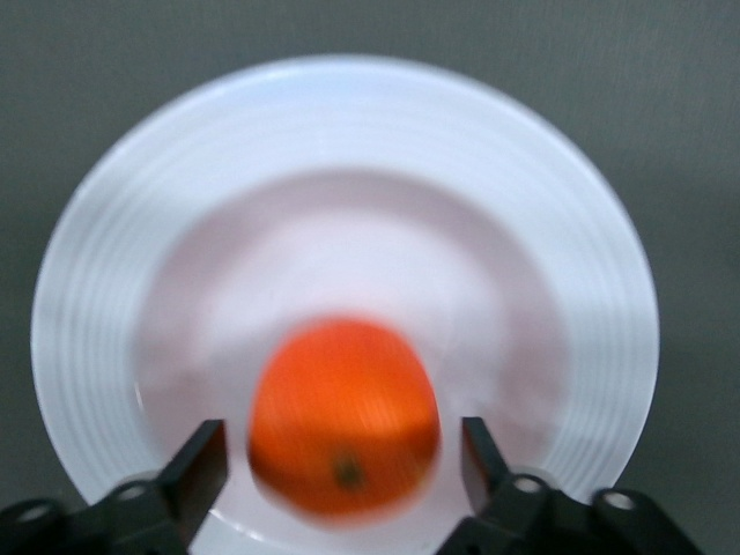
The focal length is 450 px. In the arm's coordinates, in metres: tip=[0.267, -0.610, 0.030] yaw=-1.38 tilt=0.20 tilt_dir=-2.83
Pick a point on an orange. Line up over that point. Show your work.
Orange: pixel (343, 417)
Where the gripper would land: (345, 451)
Gap right in the picture ≈ 0.001 m
Gap up in the picture ≈ 0.028 m
Picture right, in the arm's axes = (cos(yaw), sin(yaw)) = (cos(-1.38), sin(-1.38)) = (0.190, -0.982)
Picture up, in the arm's axes = (-sin(yaw), cos(yaw)) = (0.982, 0.190)
Move = gap right × picture right + gap up × picture up = 0.001 × (0.190, -0.982) + 0.028 × (0.982, 0.190) = (0.028, 0.004) m
Target = tip + move = (0.267, -0.610) + (0.028, 0.004) = (0.295, -0.606) m
Length of the move = √(0.028² + 0.004²) = 0.028 m
Lined up before moving (within 0.02 m)? 0.028 ≥ 0.02, so no
